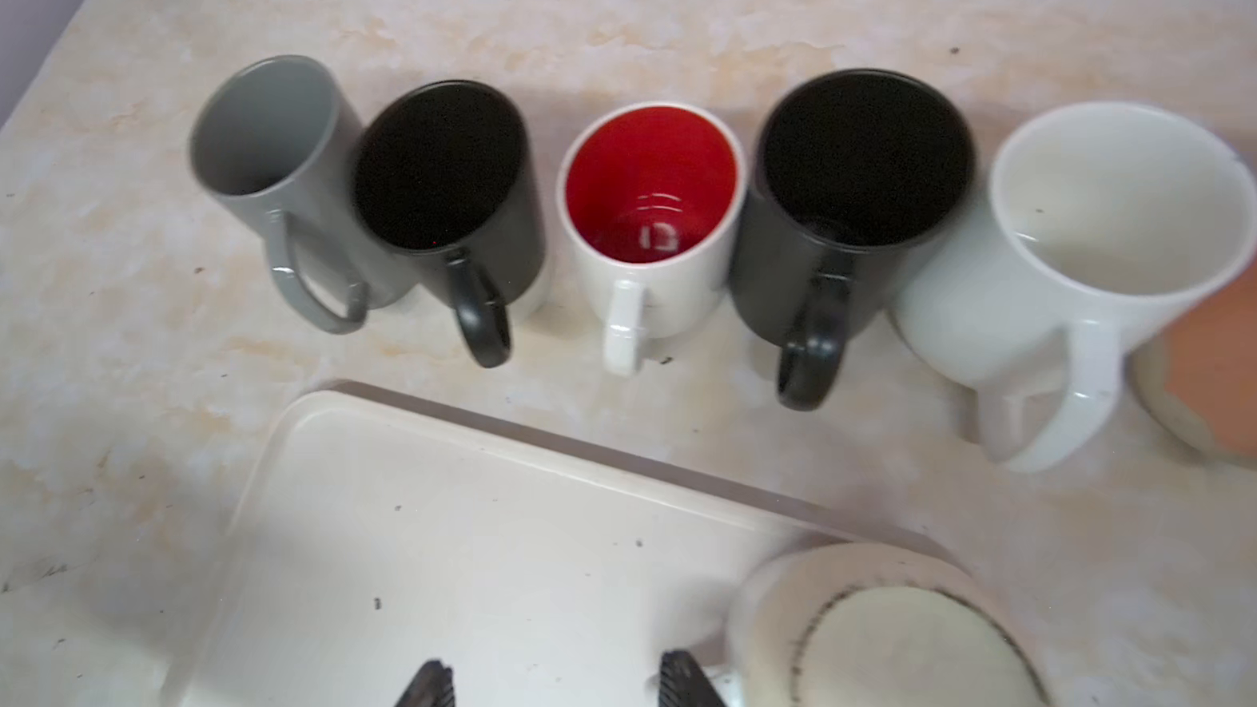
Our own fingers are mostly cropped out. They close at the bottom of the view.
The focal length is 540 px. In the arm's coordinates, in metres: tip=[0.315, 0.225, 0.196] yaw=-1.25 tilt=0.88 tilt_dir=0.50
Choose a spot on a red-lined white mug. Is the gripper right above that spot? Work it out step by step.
Red-lined white mug: pixel (652, 173)
Going straight down, the gripper lands at: (627, 638)
Error right in the image ≈ 0.031 m
Error up in the image ≈ 0.212 m
Image right, in the arm's axes = (cos(yaw), sin(yaw)) = (cos(-1.25), sin(-1.25)) = (0.315, -0.949)
Image up, in the arm's axes = (-sin(yaw), cos(yaw)) = (0.949, 0.315)
Move = error right * image right + error up * image up = 0.031 * (0.315, -0.949) + 0.212 * (0.949, 0.315) = (0.211, 0.037) m
Target = tip + move = (0.315, 0.225) + (0.211, 0.037) = (0.526, 0.262) m
Length of the move = sqrt(0.211^2 + 0.037^2) = 0.214 m
Lined up (within 0.02 m)? 0.214 >= 0.02, so no
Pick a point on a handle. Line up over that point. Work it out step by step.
Handle: pixel (476, 299)
Going straight down, the gripper lands at: (627, 638)
Error right in the image ≈ -0.050 m
Error up in the image ≈ 0.131 m
Image right, in the arm's axes = (cos(yaw), sin(yaw)) = (cos(-1.25), sin(-1.25)) = (0.315, -0.949)
Image up, in the arm's axes = (-sin(yaw), cos(yaw)) = (0.949, 0.315)
Move = error right * image right + error up * image up = -0.050 * (0.315, -0.949) + 0.131 * (0.949, 0.315) = (0.109, 0.089) m
Target = tip + move = (0.315, 0.225) + (0.109, 0.089) = (0.424, 0.314) m
Length of the move = sqrt(0.109^2 + 0.089^2) = 0.141 m
Lined up to begin with (within 0.02 m)? 0.141 >= 0.02, so no
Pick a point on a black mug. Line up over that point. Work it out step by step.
Black mug: pixel (865, 147)
Going straight down, the gripper lands at: (627, 638)
Error right in the image ≈ 0.124 m
Error up in the image ≈ 0.190 m
Image right, in the arm's axes = (cos(yaw), sin(yaw)) = (cos(-1.25), sin(-1.25)) = (0.315, -0.949)
Image up, in the arm's axes = (-sin(yaw), cos(yaw)) = (0.949, 0.315)
Move = error right * image right + error up * image up = 0.124 * (0.315, -0.949) + 0.190 * (0.949, 0.315) = (0.219, -0.058) m
Target = tip + move = (0.315, 0.225) + (0.219, -0.058) = (0.534, 0.167) m
Length of the move = sqrt(0.219^2 + (-0.058)^2) = 0.227 m
Lined up to begin with (within 0.02 m)? 0.227 >= 0.02, so no
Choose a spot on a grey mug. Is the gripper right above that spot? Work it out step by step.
Grey mug: pixel (274, 130)
Going straight down, the gripper lands at: (627, 638)
Error right in the image ≈ -0.166 m
Error up in the image ≈ 0.237 m
Image right, in the arm's axes = (cos(yaw), sin(yaw)) = (cos(-1.25), sin(-1.25)) = (0.315, -0.949)
Image up, in the arm's axes = (-sin(yaw), cos(yaw)) = (0.949, 0.315)
Move = error right * image right + error up * image up = -0.166 * (0.315, -0.949) + 0.237 * (0.949, 0.315) = (0.173, 0.232) m
Target = tip + move = (0.315, 0.225) + (0.173, 0.232) = (0.488, 0.457) m
Length of the move = sqrt(0.173^2 + 0.232^2) = 0.289 m
Lined up (within 0.02 m)? 0.289 >= 0.02, so no
